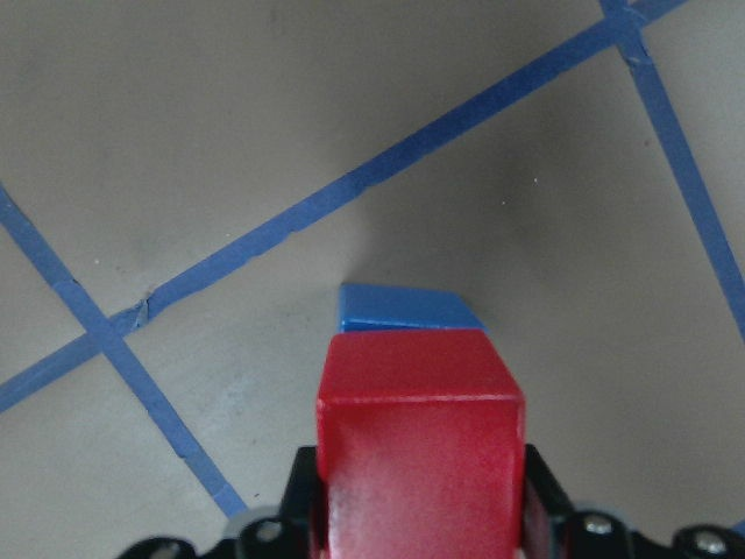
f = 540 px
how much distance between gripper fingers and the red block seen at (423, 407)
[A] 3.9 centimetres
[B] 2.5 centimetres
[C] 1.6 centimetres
A
